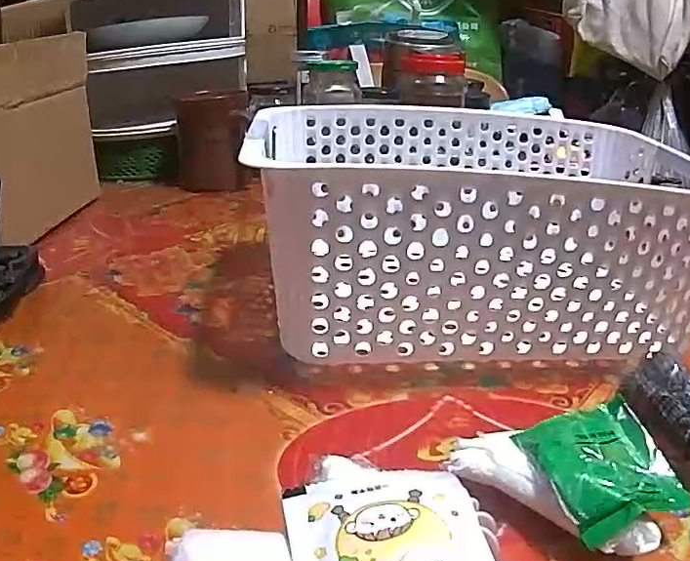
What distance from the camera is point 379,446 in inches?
11.10

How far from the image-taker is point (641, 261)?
11.87 inches

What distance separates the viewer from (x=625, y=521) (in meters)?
0.203

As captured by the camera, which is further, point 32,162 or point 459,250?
point 32,162

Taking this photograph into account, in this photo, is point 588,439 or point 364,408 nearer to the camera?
point 588,439

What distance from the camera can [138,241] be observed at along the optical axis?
1.730ft

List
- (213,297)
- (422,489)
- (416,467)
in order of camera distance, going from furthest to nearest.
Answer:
1. (213,297)
2. (416,467)
3. (422,489)

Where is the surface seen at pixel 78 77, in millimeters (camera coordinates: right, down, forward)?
(-283, -233, 586)

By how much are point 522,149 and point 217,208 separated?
1.012 feet

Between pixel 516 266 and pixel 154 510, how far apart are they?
0.210 m

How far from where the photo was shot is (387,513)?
191 mm

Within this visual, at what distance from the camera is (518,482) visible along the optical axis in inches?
9.18

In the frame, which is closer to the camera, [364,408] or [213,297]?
[364,408]

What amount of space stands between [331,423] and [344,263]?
0.081 metres

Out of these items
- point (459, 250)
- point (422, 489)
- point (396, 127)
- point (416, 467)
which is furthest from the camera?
point (396, 127)

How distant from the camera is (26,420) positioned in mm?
292

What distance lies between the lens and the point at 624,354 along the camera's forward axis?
0.339 m

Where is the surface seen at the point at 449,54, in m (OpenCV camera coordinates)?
(0.141, -0.313, 0.773)

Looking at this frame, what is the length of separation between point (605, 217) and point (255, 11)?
972mm

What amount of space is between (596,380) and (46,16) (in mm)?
1167

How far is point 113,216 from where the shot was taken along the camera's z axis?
59.9 cm

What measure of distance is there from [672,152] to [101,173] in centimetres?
64.8

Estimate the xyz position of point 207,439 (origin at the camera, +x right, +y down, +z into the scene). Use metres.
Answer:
(-0.068, 0.077, 0.284)
